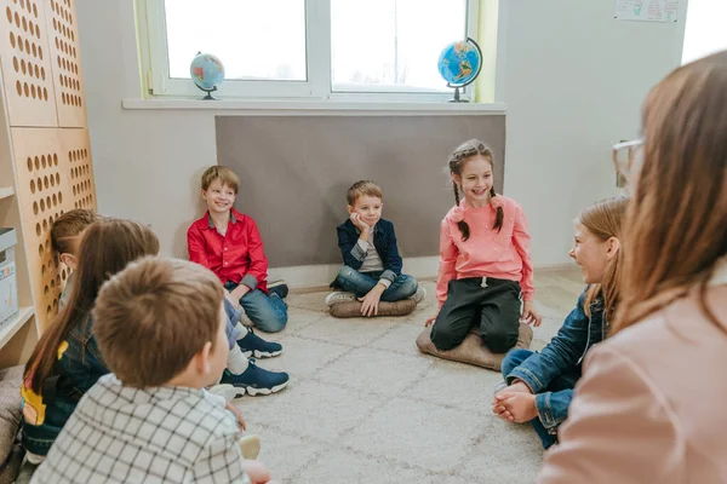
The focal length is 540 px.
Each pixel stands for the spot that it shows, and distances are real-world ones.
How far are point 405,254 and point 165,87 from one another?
4.54 feet

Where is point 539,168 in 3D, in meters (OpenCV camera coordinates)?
(0.91, -0.38, 2.78)

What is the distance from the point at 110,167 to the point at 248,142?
23.5 inches

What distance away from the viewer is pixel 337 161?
255 centimetres

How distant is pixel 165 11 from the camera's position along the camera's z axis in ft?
7.96

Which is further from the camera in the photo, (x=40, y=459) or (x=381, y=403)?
(x=381, y=403)

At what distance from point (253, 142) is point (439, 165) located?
2.96ft

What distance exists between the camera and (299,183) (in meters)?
2.54

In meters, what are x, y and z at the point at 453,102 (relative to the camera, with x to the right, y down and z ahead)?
(0.45, -0.69, 2.68)

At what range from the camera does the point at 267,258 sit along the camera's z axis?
2588 millimetres

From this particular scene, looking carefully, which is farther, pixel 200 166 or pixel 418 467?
pixel 200 166

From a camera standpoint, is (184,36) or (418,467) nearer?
(418,467)

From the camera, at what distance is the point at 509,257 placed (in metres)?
1.97

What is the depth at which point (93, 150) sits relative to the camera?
230 cm

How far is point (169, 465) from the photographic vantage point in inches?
27.8

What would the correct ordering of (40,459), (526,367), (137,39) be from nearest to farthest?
(40,459) < (526,367) < (137,39)

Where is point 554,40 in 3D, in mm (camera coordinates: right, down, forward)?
(941, -994, 2660)

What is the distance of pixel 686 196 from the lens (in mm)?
470

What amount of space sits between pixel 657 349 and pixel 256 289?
1973 millimetres

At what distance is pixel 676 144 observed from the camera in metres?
0.47

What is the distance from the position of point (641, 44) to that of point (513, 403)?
2.31m

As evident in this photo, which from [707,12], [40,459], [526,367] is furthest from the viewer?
[707,12]

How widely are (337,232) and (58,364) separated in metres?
1.60
